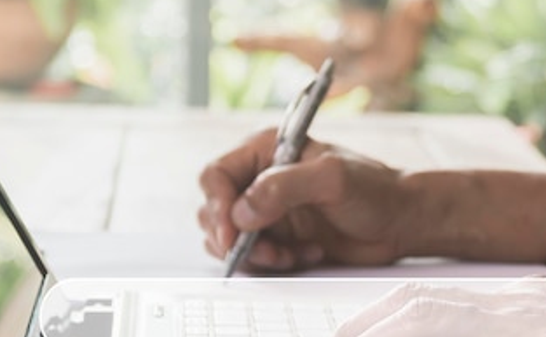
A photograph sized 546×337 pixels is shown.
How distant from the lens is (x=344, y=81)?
11.4 ft

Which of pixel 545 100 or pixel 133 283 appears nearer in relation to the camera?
pixel 133 283

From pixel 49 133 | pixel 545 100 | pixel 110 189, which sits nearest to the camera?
pixel 110 189

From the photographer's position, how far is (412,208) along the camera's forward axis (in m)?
1.17

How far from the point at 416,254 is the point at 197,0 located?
2.17 metres

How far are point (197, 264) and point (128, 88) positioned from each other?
7.57ft

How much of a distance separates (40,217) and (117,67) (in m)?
2.08

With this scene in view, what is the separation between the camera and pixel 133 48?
133 inches

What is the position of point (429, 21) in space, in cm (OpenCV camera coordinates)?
(35, -33, 341)

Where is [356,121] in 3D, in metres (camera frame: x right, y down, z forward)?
(0.10, -0.06, 1.90)

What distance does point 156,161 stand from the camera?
1.63 m

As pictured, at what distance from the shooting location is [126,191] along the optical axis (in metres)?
1.49

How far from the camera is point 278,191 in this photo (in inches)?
44.0

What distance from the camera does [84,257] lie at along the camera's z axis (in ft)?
3.80

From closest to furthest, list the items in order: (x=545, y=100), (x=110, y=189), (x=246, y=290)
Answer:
(x=246, y=290) < (x=110, y=189) < (x=545, y=100)

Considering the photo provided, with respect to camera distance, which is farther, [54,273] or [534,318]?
[54,273]

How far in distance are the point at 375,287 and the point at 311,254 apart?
286mm

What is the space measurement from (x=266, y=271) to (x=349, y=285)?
0.12 metres

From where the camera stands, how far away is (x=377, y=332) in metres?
0.81

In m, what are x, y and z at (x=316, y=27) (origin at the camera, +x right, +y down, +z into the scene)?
(0.10, -0.32, 3.45)

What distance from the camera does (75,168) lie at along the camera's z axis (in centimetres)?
159

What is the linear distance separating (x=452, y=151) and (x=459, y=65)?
67.8 inches
